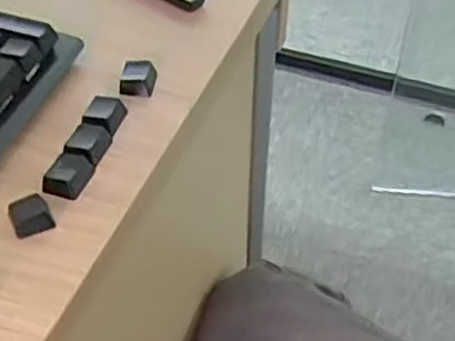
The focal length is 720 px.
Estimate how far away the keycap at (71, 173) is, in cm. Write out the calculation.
Edge pixels: (82, 155), (55, 195)
Physical size ≈ 2.3 cm
Apparent size = sqrt((82 - 55)^2 + (195 - 155)^2) = 48 px
Depth = focal length * physical size / apparent size = 720 * 2.3 / 48 = 34.5 cm
